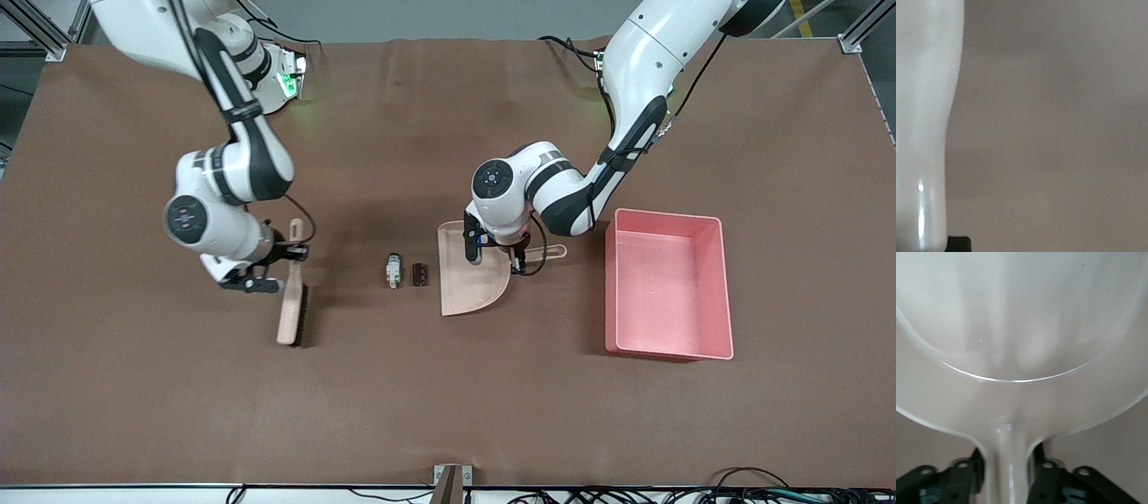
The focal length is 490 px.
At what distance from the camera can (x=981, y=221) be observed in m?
0.254

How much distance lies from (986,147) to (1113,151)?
0.060 m

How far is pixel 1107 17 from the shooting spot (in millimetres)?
215

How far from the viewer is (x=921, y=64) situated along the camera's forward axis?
145mm

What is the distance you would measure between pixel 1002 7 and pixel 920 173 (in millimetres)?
91

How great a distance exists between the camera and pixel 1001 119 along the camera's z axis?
0.232 metres

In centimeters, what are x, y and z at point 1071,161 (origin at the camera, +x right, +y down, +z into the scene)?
(2.3, 1.7, 24.3)

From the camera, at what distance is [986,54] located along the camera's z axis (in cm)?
21.8

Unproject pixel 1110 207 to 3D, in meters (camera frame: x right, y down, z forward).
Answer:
(0.042, 0.039, 0.254)

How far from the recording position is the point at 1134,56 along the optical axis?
22.3 cm

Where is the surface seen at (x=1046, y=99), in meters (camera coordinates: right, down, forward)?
(0.011, -0.013, 0.229)

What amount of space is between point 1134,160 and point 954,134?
0.283 ft

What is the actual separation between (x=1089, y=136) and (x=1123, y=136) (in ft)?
0.051

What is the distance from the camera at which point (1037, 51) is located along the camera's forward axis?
21.9 cm

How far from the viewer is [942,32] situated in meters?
0.146

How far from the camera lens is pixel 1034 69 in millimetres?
223

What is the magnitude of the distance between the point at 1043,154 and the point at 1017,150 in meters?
0.013
